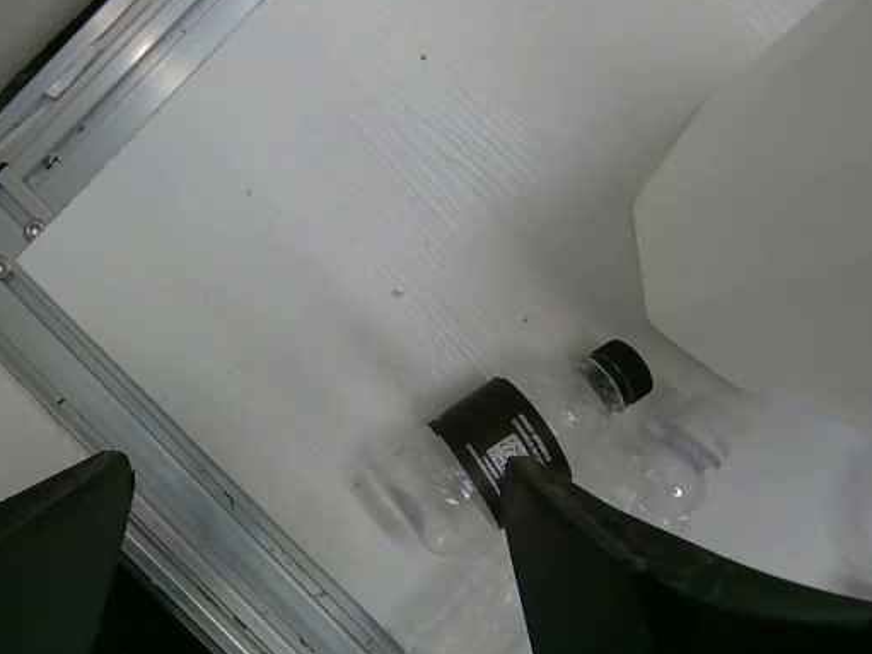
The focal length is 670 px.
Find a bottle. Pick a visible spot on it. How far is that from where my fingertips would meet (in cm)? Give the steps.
Where the fingertips would meet: at (312, 469), depth ≈ 14.9 cm
Bottle: at (436, 482), depth ≈ 30.4 cm
Forward = object depth − fingertip depth = 30.4 − 14.9 = 15.5 cm
Right of the fingertips ≈ 5.0 cm
Down from the fingertips ≈ 2.3 cm
Distance = √(forward² + right² + down²) = √(15.5² + 5.0² + 2.3²) = 16.4 cm
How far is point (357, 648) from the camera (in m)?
0.375
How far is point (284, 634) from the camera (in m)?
0.378
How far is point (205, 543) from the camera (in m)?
0.371
